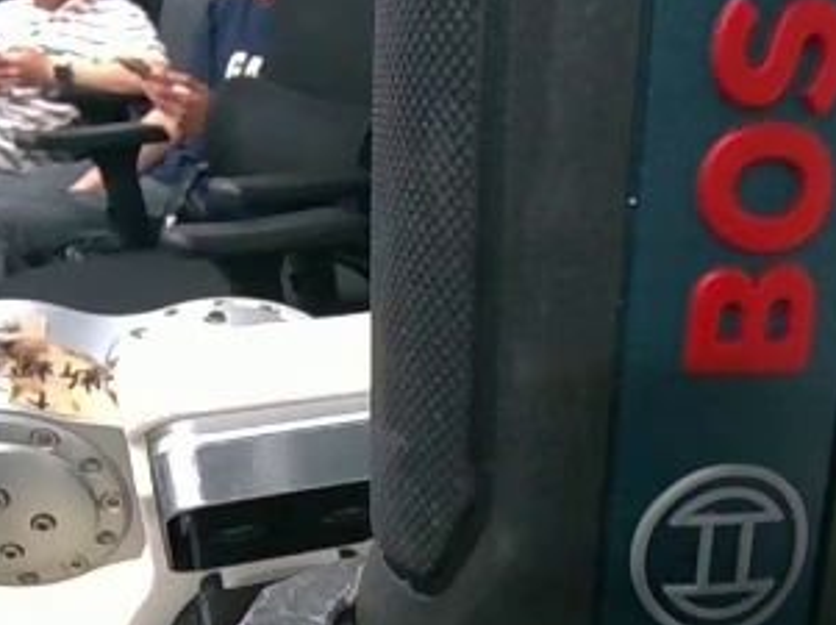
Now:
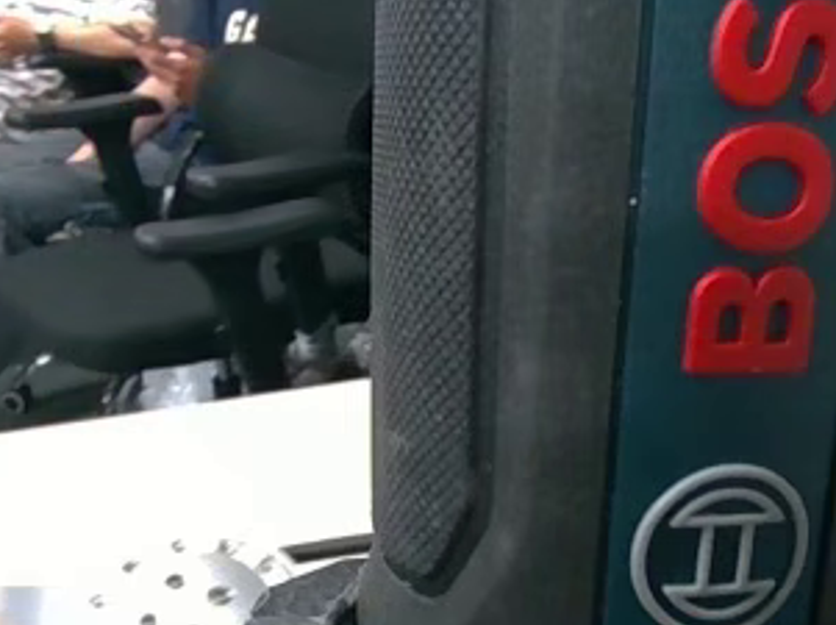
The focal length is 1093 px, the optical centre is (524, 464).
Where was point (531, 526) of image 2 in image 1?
moved
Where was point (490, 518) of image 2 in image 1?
moved
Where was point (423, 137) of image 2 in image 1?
on the gripper
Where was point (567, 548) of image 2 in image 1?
moved
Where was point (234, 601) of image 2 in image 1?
hidden
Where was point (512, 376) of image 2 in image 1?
moved
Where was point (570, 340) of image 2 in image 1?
moved
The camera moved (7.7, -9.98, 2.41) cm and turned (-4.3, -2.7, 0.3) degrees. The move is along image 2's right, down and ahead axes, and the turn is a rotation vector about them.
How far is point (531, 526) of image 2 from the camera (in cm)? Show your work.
Same point in image 1: it moved, so can't triangulate
Depth: about 6.6 cm
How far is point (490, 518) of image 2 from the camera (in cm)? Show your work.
Same point in image 1: it moved, so can't triangulate
Depth: about 6.7 cm
